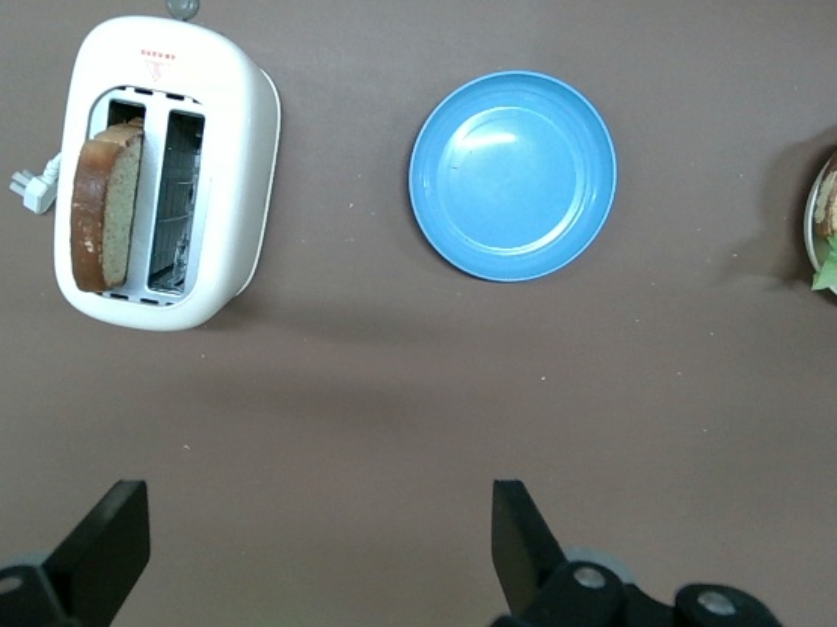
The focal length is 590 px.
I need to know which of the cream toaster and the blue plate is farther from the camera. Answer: blue plate
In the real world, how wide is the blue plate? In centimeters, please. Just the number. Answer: 19.8
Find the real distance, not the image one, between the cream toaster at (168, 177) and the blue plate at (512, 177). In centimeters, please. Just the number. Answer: 32.3
